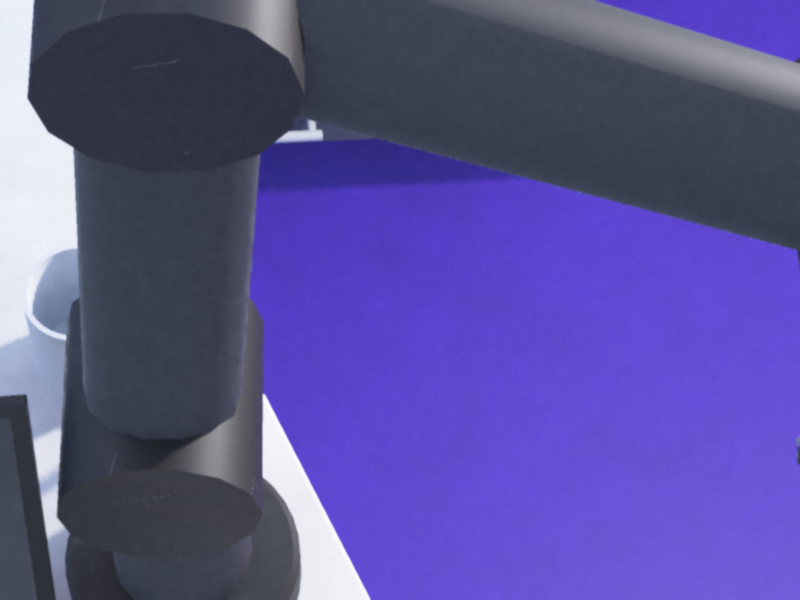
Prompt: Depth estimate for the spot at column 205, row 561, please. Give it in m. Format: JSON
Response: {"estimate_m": 1.28}

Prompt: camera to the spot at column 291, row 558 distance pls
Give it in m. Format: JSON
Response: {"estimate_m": 1.35}

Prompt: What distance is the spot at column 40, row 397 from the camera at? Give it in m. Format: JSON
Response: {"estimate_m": 1.44}

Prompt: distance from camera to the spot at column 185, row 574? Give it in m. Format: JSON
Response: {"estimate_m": 1.28}

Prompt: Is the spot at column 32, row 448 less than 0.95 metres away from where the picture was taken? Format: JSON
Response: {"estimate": false}

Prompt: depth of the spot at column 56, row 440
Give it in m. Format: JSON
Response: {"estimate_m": 1.42}

